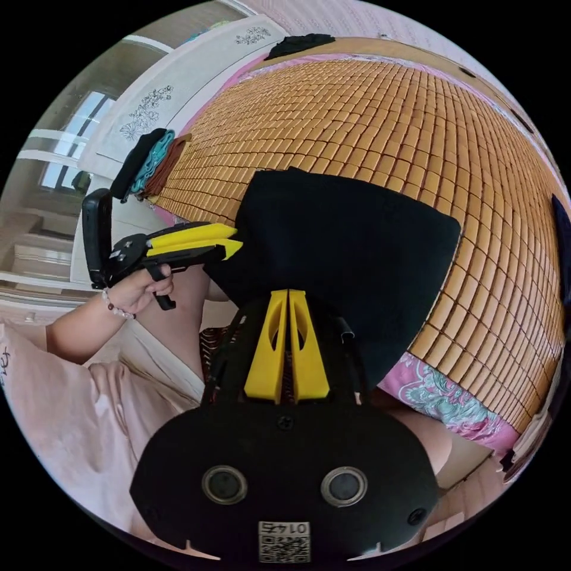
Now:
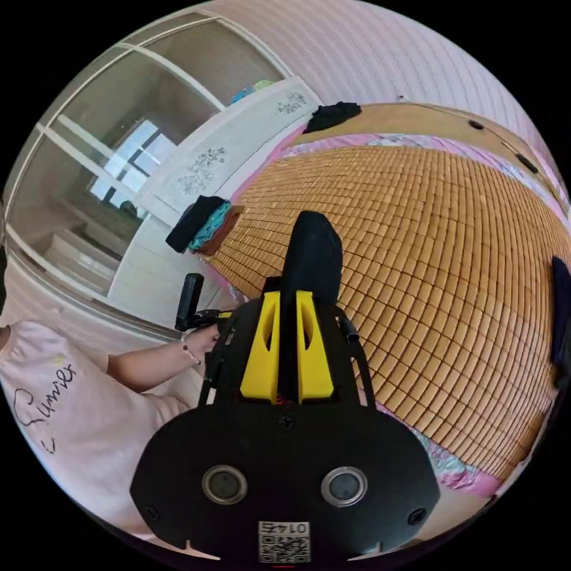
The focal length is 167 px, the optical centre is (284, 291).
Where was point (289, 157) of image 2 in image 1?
[245, 80]
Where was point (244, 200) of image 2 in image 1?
[193, 130]
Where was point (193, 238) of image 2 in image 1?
[134, 179]
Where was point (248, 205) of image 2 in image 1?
[196, 132]
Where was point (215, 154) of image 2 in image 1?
[161, 93]
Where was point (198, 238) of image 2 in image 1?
[140, 178]
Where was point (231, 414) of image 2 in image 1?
on the gripper
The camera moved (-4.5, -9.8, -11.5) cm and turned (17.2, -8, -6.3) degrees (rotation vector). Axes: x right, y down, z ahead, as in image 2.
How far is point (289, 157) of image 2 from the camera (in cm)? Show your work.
In image 1: (245, 80)
Lens distortion: too large to triangulate
Estimated depth ≈ 88.7 cm
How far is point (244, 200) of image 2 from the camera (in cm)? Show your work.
In image 1: (193, 130)
Lens distortion: too large to triangulate
Estimated depth ≈ 90.7 cm
